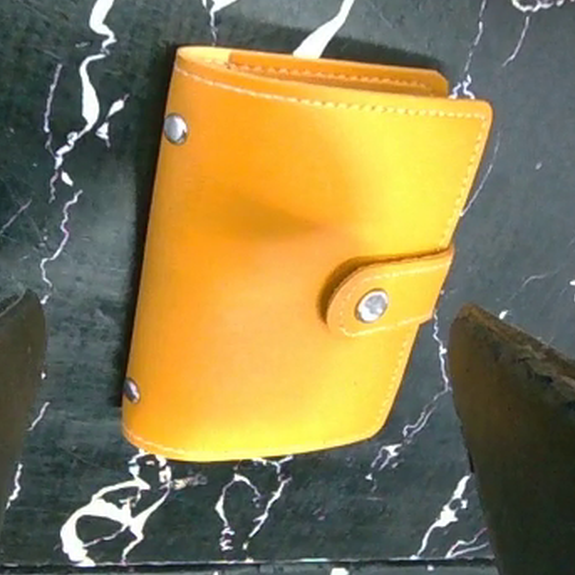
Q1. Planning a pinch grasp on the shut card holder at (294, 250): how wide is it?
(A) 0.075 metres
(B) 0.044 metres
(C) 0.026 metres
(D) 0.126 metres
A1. A

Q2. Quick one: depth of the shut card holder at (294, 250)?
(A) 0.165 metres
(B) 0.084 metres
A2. A

